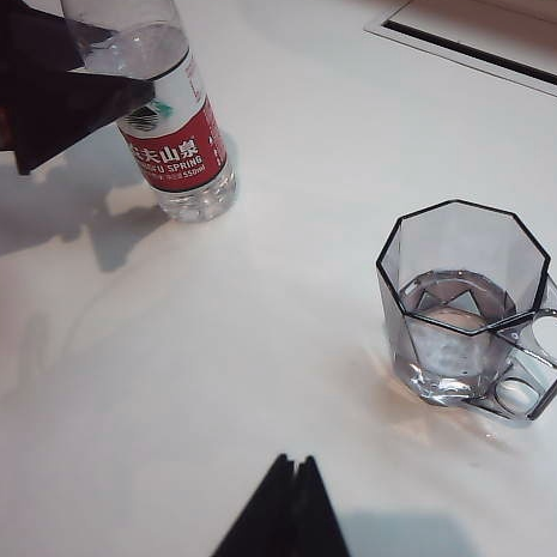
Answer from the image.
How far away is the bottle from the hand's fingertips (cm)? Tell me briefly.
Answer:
The bottle is 29 cm away.
